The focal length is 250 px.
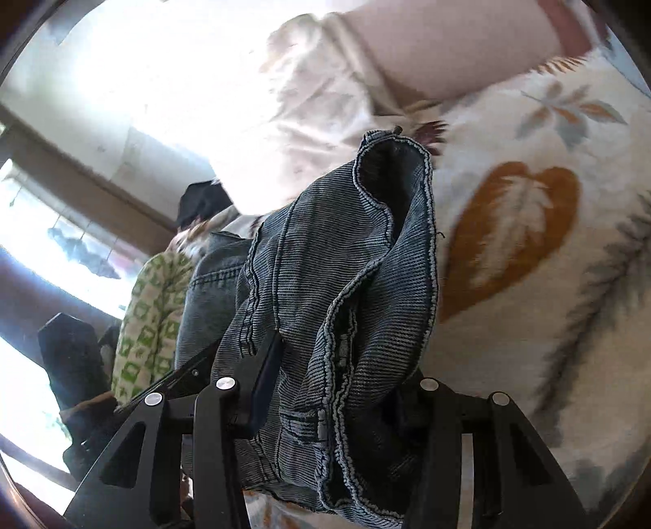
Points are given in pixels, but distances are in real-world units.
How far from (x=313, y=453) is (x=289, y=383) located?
0.036 meters

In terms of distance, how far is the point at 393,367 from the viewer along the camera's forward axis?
0.080 metres

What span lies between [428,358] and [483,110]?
0.311 metres

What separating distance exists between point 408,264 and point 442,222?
0.502 feet

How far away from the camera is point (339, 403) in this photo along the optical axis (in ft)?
0.262

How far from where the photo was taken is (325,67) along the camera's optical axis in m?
0.296

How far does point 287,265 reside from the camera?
129 mm

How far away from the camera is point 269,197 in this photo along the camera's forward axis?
435mm

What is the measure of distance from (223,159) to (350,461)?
54.5 centimetres

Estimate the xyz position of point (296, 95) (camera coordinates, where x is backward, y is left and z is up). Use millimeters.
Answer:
(-318, 44, 274)

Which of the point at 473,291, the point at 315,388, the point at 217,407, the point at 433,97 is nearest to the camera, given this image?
the point at 217,407

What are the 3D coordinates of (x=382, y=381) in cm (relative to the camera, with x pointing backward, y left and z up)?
(-8.0, -2.1, -3.8)

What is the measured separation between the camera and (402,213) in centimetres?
11.0

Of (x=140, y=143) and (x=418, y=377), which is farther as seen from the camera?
(x=140, y=143)

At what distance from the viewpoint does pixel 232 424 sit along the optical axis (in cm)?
6.4

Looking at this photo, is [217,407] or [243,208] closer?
[217,407]

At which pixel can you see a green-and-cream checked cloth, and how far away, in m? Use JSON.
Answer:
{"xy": [151, 322], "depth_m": 0.460}

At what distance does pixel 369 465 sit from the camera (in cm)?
6.9
